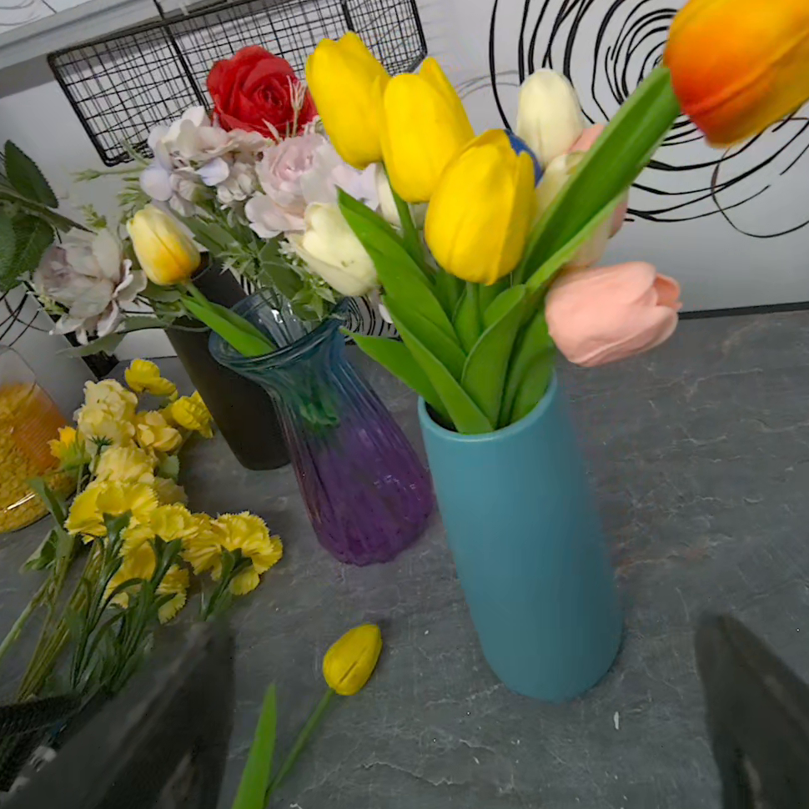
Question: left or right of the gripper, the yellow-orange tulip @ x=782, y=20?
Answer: Right

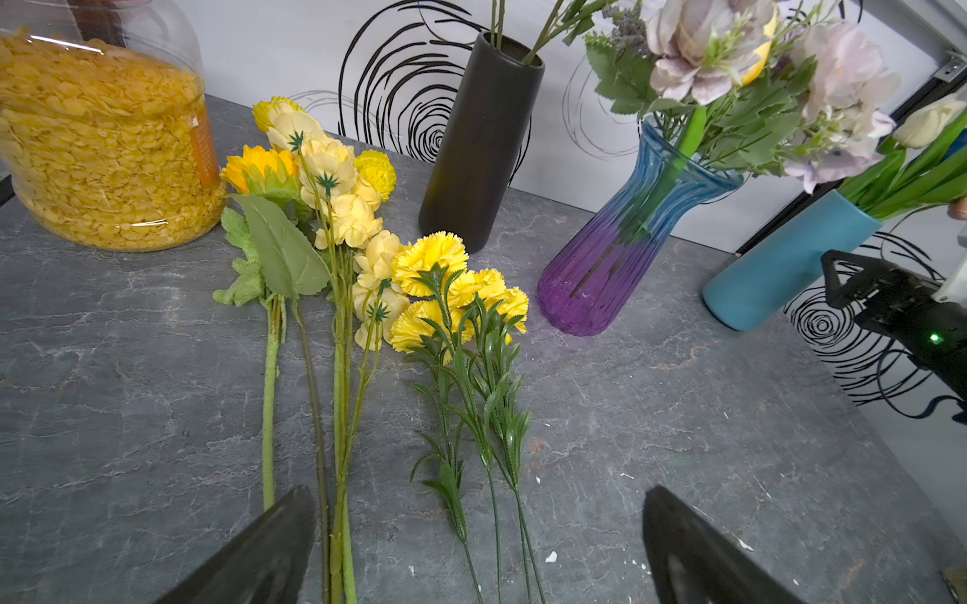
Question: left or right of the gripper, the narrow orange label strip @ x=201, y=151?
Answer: Left

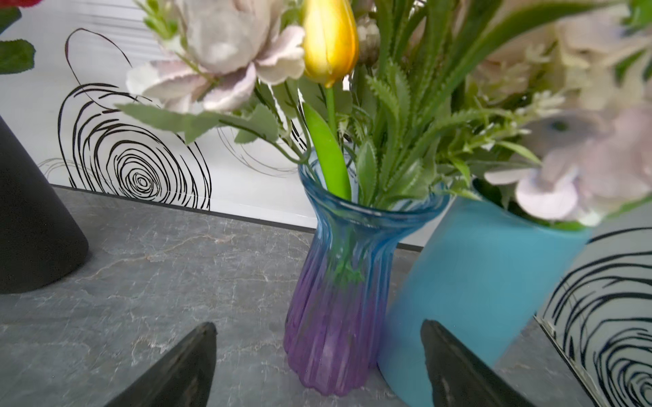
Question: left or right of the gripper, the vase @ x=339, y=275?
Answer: Right

